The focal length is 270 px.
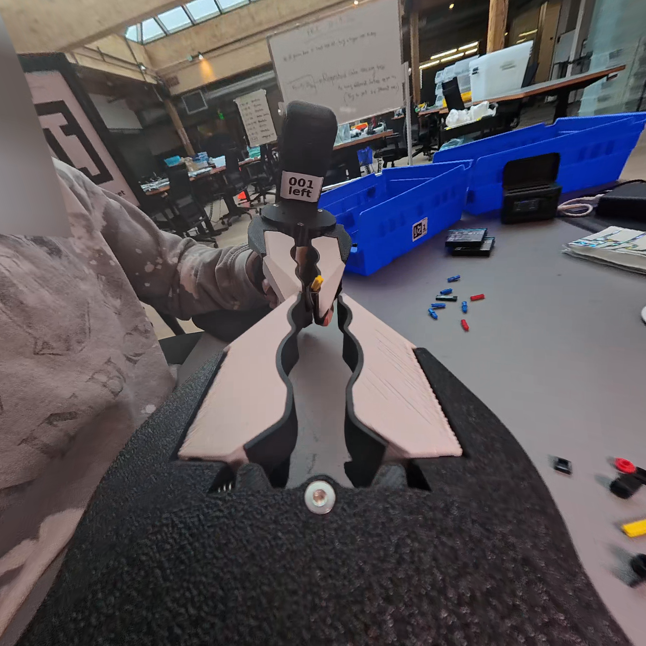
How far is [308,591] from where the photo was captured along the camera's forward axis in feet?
0.134

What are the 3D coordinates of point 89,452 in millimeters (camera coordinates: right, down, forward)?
(-193, 107, 224)

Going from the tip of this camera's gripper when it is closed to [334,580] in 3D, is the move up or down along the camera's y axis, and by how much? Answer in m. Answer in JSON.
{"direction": "down", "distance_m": 0.054}

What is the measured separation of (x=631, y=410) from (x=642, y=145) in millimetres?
4500

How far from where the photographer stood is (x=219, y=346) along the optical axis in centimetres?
37.6

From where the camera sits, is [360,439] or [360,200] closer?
[360,439]

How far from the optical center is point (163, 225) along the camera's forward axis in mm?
3484

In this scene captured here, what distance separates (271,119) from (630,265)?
8.013 ft

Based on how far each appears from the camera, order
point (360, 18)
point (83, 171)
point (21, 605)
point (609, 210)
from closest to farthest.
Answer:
point (21, 605)
point (609, 210)
point (83, 171)
point (360, 18)

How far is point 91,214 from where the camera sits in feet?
1.072

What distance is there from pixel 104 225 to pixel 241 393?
0.395 metres

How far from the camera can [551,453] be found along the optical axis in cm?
17.6

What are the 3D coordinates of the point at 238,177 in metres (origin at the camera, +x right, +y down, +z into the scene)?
(-1.365, -2.356, 4.388)

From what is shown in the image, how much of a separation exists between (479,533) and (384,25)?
2.713m

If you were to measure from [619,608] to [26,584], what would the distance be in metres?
0.342

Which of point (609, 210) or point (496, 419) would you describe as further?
point (609, 210)

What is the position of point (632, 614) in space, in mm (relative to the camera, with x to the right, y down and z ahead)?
(136, 128, 119)

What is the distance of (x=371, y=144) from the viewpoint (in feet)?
8.767

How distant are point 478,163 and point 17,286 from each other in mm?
628

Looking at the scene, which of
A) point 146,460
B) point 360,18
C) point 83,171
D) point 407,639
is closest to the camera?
point 407,639

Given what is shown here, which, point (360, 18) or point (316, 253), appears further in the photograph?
point (360, 18)

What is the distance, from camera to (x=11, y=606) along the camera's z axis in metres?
0.176

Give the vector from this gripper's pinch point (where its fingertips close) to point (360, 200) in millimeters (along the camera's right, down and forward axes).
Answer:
(84, -263, 458)

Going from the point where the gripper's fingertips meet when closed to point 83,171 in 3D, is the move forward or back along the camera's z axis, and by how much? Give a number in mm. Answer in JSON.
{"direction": "forward", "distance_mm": 453}

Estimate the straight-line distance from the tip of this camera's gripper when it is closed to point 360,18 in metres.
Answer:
2.598

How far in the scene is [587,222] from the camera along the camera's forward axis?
15.99 inches

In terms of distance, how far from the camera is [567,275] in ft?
1.048
